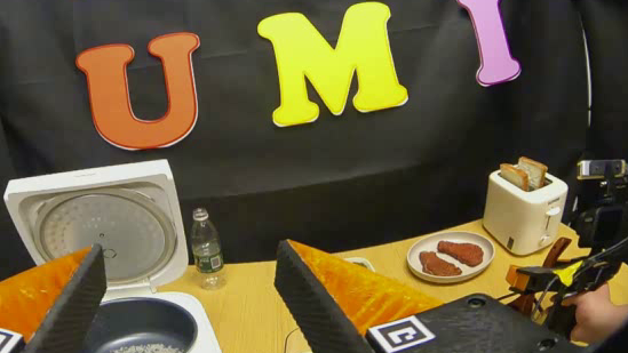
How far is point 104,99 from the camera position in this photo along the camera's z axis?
731 millimetres

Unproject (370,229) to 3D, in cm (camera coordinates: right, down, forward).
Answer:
(14.7, 15.5, 92.4)

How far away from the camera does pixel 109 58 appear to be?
0.705 metres

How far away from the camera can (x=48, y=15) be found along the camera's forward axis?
63.0 cm

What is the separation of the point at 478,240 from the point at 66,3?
3.767 ft

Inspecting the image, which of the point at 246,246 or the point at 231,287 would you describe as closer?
the point at 231,287

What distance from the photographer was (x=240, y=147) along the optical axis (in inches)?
31.77

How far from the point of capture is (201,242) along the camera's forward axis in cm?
67.1

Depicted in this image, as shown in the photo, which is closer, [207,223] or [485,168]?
[207,223]

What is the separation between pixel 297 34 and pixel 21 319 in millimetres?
794

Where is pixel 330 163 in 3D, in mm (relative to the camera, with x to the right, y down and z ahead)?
(37, -32, 847)

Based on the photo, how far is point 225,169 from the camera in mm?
811

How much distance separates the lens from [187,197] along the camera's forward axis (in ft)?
2.645

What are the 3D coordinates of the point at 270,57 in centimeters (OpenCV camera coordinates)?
(-9.1, -29.8, 76.7)

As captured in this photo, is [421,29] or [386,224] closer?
[421,29]

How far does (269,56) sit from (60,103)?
533 mm

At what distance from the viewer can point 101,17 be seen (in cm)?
67.3

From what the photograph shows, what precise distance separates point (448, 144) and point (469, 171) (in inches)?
4.78

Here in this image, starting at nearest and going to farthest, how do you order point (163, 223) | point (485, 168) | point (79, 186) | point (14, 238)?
point (79, 186), point (163, 223), point (14, 238), point (485, 168)

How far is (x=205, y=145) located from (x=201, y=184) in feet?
0.337

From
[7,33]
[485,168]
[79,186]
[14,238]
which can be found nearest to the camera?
[79,186]

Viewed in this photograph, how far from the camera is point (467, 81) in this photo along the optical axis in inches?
33.57

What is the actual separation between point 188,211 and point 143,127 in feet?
0.818
